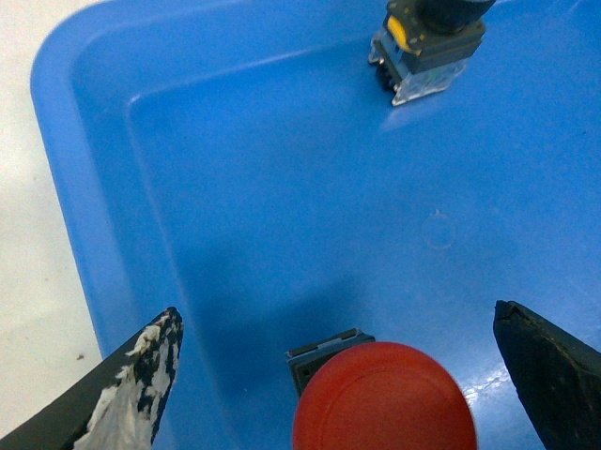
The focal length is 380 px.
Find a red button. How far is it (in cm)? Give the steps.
Location: (382, 402)
Opposite edges: (301, 396), (463, 396)
Apparent span = 463 - 301 = 162 px
Real span: about 3.3 cm
Depth = focal length * real span / apparent span = 380 * 3.3 / 162 = 7.7 cm
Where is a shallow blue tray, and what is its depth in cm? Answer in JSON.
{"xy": [84, 187], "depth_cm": 12.0}
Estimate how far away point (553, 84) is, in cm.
19.6
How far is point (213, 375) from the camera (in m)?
0.135
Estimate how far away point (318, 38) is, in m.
0.175
